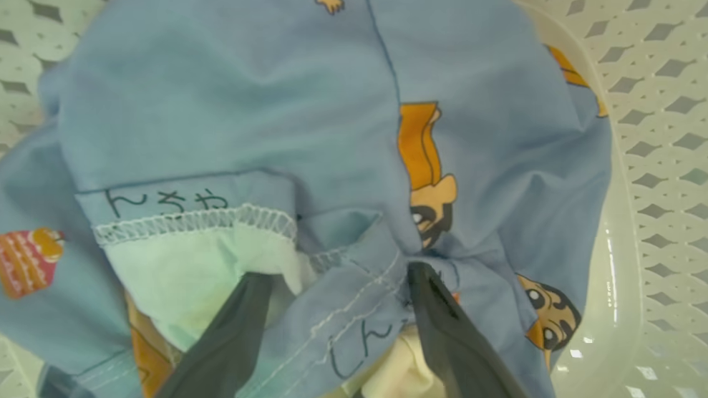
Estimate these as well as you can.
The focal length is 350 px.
> Distance of the clothes at 323,105 from camera < 10 centimetres? Return a boolean.
True
> distance camera point 362,168
No need to be exact. Write numbers in words.
Nine centimetres
> What is the depth value of point 405,343? No need to be exact. Write numbers in words.
Ten centimetres
> Need the camera-distance difference: point 144,368 minus point 147,23. No need to be exact. Write numbers in words.
Two centimetres
> camera to point 172,114 distance pls
No need to be exact. Write numbers in words.
Nine centimetres
